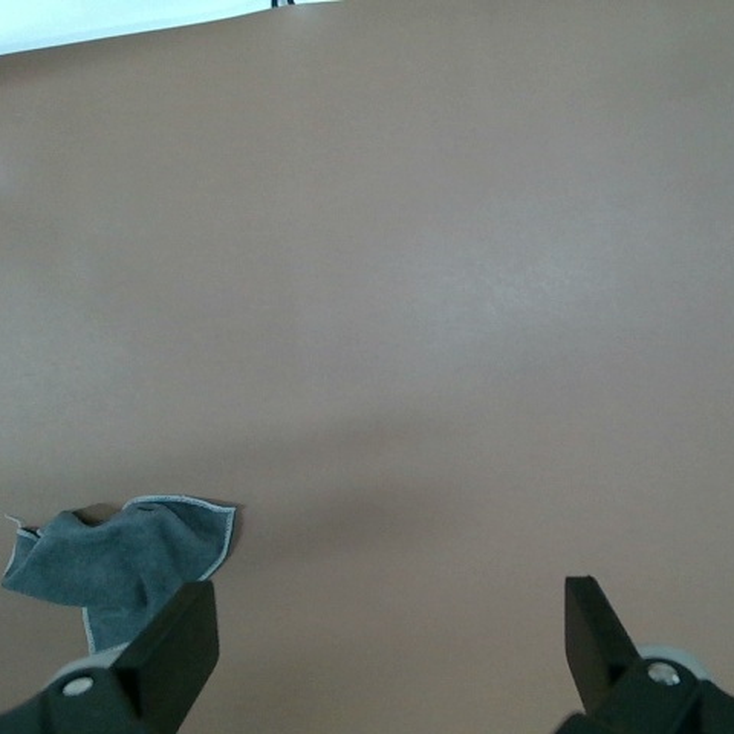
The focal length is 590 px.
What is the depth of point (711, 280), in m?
0.61
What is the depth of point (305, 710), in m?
0.64
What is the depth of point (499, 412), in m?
0.62
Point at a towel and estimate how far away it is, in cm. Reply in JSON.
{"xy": [120, 566], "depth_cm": 60.1}
